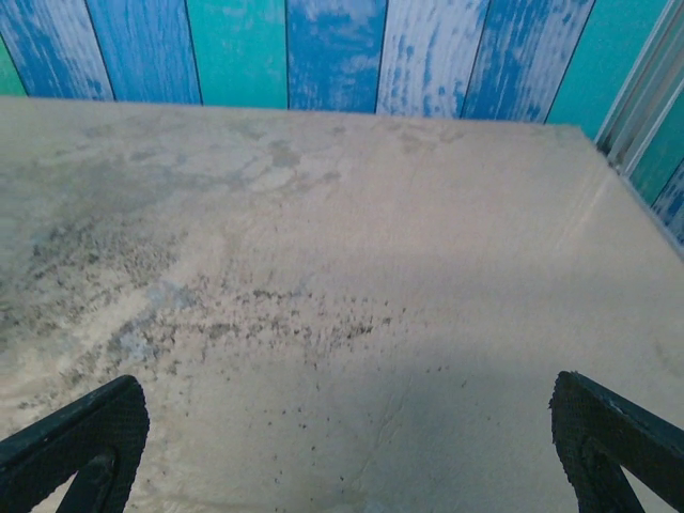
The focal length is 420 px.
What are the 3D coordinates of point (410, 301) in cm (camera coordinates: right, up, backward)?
(4.4, -3.1, -26.8)

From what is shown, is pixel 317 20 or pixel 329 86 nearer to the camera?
pixel 317 20

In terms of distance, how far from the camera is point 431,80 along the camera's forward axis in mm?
435

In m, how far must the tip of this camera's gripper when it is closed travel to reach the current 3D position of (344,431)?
0.125

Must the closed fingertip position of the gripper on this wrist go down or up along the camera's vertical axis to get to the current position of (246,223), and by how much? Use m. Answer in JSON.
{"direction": "up", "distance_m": 0.055}

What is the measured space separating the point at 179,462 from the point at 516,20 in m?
0.448

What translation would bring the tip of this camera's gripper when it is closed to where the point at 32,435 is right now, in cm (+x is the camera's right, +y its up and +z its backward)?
(-5.1, 0.4, 2.9)

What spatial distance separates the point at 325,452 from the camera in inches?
7.86

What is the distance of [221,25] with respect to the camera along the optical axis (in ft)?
1.326

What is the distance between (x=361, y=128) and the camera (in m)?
0.422

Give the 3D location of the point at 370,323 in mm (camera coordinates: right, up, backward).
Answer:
(17, -42, -255)

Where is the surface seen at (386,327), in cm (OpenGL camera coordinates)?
(2.7, -4.4, -25.3)

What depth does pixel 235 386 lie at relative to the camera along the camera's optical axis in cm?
22.1

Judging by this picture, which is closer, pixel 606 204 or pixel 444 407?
pixel 444 407

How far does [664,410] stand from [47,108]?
0.562 meters

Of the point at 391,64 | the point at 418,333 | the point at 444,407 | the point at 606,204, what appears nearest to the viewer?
the point at 444,407

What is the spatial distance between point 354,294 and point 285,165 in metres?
0.155

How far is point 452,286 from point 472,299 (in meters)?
0.016

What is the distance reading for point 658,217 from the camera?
417 millimetres

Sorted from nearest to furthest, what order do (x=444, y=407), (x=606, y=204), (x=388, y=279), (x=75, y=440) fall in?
(x=75, y=440), (x=444, y=407), (x=388, y=279), (x=606, y=204)

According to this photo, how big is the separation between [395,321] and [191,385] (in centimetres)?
12.1

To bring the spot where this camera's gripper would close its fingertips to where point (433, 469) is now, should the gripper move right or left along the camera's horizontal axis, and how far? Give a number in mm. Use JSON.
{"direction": "right", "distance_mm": 42}

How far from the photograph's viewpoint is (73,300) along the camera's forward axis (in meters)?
0.254

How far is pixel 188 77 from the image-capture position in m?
0.438

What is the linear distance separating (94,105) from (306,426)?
40.4cm

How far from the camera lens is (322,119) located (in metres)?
0.432

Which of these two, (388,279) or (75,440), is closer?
(75,440)
